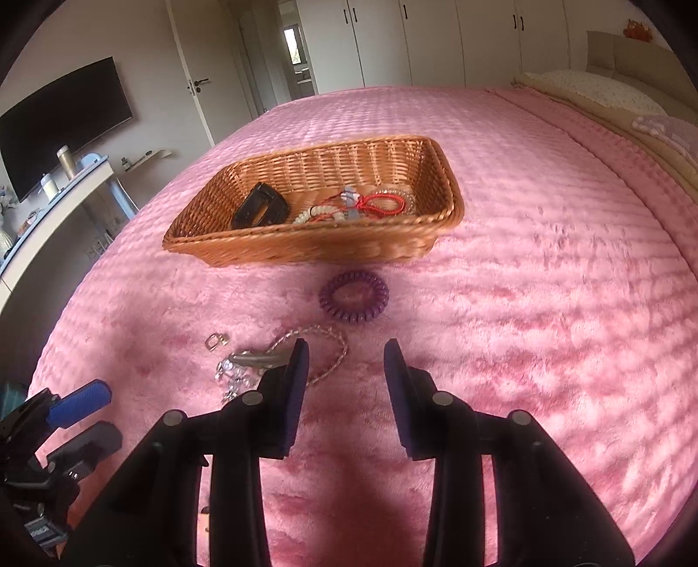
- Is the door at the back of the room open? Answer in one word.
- Yes
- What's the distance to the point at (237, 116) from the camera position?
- 87 inches.
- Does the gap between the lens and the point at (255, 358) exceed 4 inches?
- Yes.
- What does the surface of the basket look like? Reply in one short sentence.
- It has a woven wicker texture.
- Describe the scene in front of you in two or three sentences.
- You are over a bed covered with a fluffy pink blanket, with a brown basket holding a black item and some bracelets or cords. A purple coiled band and some shiny jewellery-like pieces lie on the blanket near your gripper. Behind the bed are white wardrobes and a door, with a television and a desk off to the left.
